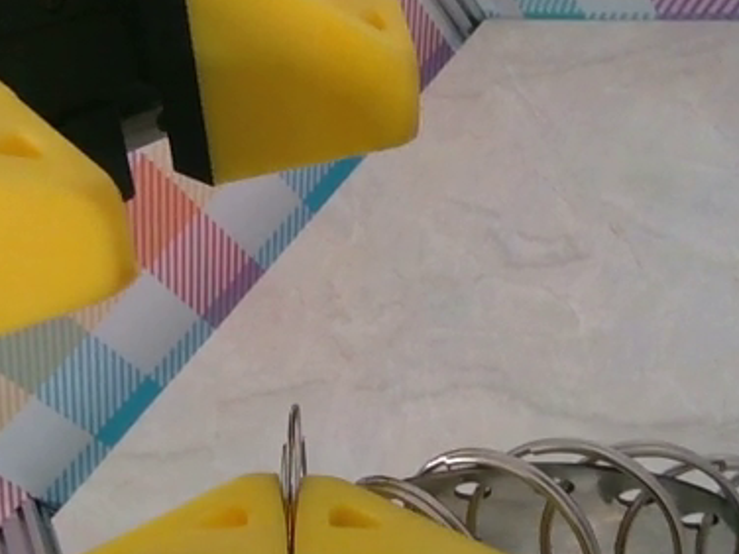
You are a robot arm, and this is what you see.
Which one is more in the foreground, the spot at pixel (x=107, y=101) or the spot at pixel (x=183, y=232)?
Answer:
spot at pixel (x=107, y=101)
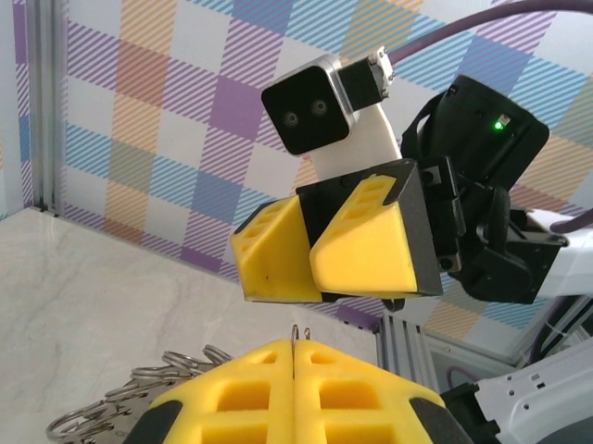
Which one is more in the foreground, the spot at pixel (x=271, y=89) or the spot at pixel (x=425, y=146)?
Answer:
spot at pixel (x=271, y=89)
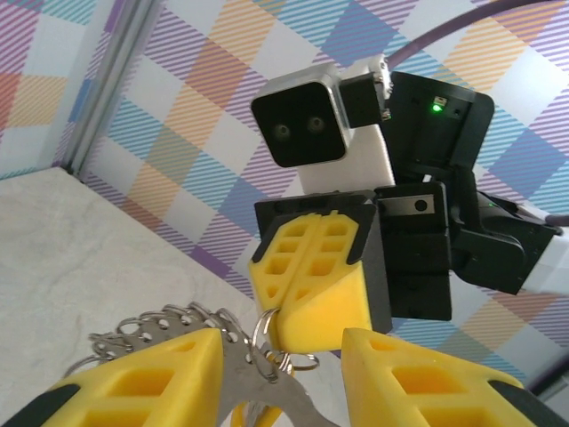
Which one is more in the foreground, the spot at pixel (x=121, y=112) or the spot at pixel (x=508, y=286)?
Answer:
spot at pixel (x=508, y=286)
